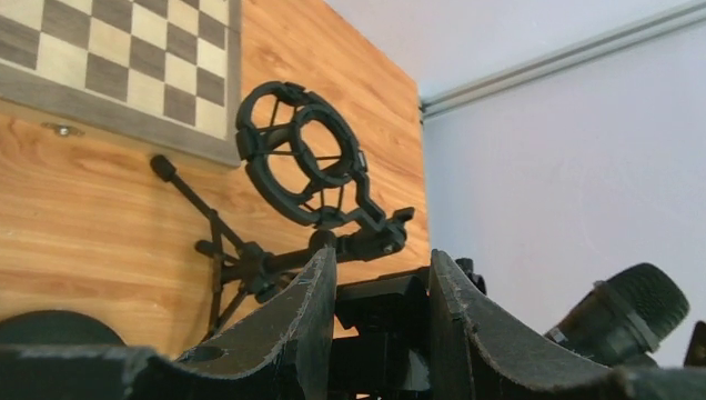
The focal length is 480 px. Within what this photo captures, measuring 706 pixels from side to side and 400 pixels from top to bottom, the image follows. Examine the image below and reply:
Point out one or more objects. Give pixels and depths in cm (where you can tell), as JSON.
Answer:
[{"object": "chessboard", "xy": [74, 13], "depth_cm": 36.3}, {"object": "ring shock mount", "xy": [296, 152]}]

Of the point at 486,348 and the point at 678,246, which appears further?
the point at 678,246

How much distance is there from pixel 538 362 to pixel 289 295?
0.06 meters

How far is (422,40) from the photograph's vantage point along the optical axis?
2.556 feet

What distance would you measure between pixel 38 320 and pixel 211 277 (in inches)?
5.50

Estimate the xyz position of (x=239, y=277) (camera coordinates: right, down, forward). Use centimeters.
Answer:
(-9.3, 6.4, 40.4)

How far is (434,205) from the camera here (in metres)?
0.90

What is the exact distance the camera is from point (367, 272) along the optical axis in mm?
630

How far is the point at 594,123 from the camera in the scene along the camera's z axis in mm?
762

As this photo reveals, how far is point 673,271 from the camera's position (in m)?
0.65

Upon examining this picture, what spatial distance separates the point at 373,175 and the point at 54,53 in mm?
431

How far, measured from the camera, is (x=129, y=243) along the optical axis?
0.38 m

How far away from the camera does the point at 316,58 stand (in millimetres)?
647

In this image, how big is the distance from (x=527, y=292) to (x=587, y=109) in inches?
12.63

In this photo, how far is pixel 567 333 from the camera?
0.28m

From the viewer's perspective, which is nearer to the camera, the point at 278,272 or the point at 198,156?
the point at 278,272

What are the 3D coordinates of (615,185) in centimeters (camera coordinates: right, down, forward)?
(41.0, -2.4, 72.0)

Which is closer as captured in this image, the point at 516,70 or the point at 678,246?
the point at 678,246
